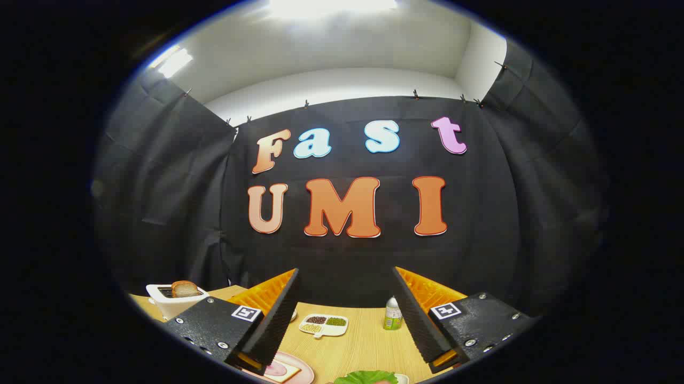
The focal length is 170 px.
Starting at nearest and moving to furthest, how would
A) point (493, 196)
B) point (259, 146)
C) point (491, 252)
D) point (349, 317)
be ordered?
1. point (349, 317)
2. point (491, 252)
3. point (493, 196)
4. point (259, 146)

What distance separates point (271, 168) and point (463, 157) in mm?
1154

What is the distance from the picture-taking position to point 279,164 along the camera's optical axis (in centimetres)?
102.3

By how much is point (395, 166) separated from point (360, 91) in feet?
2.97

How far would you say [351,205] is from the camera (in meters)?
0.83

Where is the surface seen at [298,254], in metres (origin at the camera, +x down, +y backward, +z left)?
(0.323, -0.829, 0.242)

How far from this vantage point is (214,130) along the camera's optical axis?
1.03m

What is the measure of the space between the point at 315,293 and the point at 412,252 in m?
0.53

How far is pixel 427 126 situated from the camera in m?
0.90

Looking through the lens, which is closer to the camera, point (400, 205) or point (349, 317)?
point (349, 317)

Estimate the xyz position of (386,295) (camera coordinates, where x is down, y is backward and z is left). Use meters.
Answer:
(0.515, -0.684, -0.186)

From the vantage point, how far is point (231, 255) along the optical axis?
93.8 cm

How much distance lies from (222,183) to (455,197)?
1506mm

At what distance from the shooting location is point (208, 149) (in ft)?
3.22

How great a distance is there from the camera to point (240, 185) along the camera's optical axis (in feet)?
3.45

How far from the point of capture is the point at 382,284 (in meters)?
0.71

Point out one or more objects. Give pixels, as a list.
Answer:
- bread slice (185, 288)
- plate (305, 370)
- desk (363, 342)

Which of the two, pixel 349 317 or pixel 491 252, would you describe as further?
pixel 491 252
